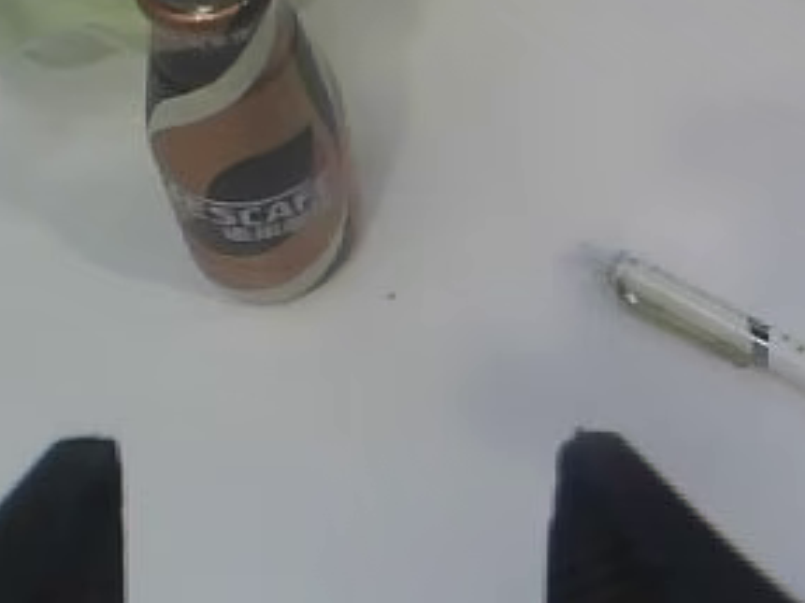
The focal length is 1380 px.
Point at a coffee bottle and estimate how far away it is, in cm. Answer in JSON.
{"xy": [239, 105], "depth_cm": 35.6}
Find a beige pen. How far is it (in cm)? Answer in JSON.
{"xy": [652, 293], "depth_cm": 41.9}
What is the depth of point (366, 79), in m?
0.483
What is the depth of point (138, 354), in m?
0.437
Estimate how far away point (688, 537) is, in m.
0.098
